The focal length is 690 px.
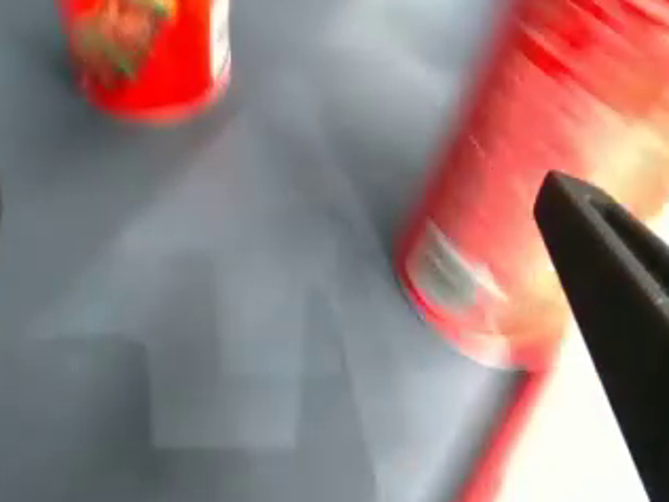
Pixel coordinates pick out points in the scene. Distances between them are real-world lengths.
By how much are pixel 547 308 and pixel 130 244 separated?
0.141 m

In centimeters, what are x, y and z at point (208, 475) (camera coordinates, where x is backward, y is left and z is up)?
(-20.8, 3.8, -6.8)

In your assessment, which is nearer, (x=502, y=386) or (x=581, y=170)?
(x=581, y=170)

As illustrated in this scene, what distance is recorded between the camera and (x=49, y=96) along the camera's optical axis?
0.278 meters

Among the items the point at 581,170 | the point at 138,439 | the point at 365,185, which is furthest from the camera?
the point at 365,185

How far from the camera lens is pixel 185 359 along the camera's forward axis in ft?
0.742

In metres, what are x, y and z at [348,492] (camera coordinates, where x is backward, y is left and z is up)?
(-0.209, -0.003, -0.071)

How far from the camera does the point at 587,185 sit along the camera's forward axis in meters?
0.126

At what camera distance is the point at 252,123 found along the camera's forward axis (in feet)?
0.917

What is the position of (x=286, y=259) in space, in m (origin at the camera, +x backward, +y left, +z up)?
(-0.249, 0.018, -0.003)

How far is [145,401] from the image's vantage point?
218mm

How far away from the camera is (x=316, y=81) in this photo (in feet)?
0.967

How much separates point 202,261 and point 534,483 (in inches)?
4.98

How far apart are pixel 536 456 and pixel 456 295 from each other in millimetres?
53

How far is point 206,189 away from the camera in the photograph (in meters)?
0.261

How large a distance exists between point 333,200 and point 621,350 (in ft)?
0.537

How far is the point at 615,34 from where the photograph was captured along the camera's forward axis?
0.143 m

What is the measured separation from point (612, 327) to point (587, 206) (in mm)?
21

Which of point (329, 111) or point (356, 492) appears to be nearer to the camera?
point (356, 492)

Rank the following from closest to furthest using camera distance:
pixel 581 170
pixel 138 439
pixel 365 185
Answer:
pixel 581 170 → pixel 138 439 → pixel 365 185

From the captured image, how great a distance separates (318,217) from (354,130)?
4.5cm

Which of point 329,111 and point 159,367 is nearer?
point 159,367

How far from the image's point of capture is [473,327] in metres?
0.235
